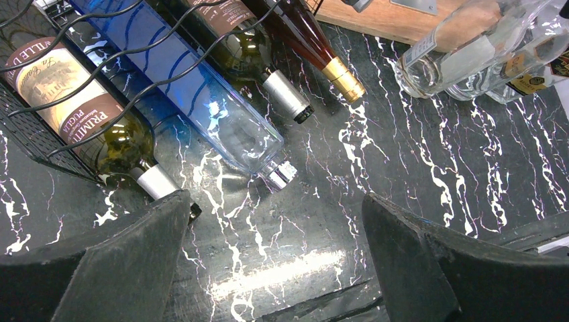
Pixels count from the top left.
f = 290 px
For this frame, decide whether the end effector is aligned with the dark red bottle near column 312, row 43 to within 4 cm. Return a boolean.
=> false
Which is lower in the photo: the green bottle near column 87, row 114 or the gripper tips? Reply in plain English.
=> In the photo, the gripper tips appear lower than the green bottle near column 87, row 114.
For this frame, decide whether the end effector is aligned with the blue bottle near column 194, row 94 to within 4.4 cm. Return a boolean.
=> false
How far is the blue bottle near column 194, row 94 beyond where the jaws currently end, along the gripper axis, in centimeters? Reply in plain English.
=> Only counting the approach direction, the blue bottle near column 194, row 94 is forward of the fingertip plane by 16.9 cm.
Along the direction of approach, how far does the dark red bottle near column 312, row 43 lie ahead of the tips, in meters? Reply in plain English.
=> The forward distance from the fingertips along the gripper's pointing direction to the dark red bottle near column 312, row 43 is 0.290 m.
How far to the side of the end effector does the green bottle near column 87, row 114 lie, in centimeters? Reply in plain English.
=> I need to move sideways to line up with the green bottle near column 87, row 114, and the move is 17.4 cm to the left.
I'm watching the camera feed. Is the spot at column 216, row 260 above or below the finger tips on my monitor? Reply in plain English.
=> In the image, the spot at column 216, row 260 is below the finger tips.
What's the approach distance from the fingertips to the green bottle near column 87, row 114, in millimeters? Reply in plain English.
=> For the fingertips to be even with the green bottle near column 87, row 114, the arm must advance 122 mm.
